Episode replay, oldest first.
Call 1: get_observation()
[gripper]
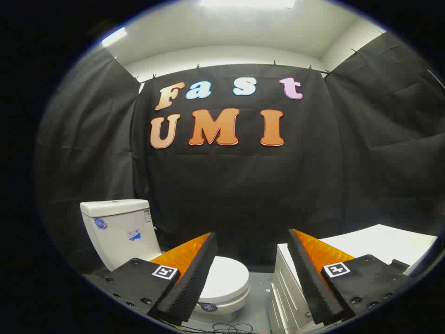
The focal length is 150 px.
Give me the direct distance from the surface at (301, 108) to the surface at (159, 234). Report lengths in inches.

81.0

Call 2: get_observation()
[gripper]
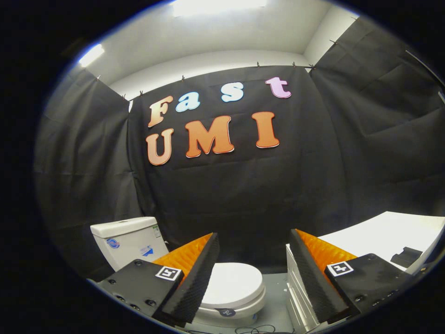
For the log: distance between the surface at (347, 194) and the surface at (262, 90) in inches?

53.4

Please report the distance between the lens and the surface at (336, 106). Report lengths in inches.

34.6

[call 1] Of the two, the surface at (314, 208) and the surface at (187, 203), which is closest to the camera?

surface at (314, 208)

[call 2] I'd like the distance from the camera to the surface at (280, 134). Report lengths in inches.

44.9

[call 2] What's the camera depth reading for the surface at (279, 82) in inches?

46.9

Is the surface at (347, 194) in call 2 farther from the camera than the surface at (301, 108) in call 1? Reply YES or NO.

NO.

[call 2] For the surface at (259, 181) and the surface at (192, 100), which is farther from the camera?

surface at (192, 100)

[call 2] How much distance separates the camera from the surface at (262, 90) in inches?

48.4

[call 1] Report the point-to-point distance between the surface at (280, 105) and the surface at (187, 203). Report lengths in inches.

51.1

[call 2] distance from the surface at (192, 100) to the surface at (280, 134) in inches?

38.9

